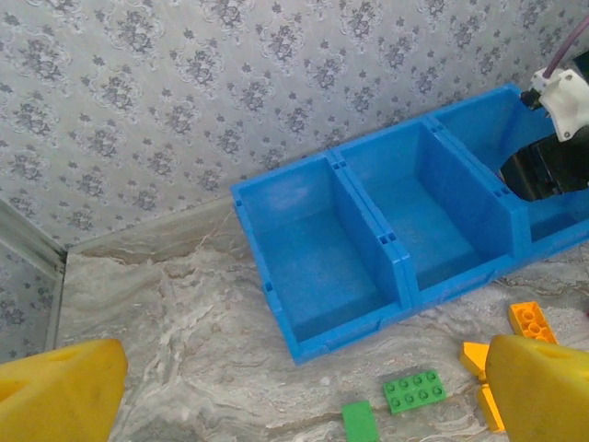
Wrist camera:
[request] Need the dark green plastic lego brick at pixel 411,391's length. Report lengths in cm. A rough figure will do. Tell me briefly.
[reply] Around 6 centimeters long.
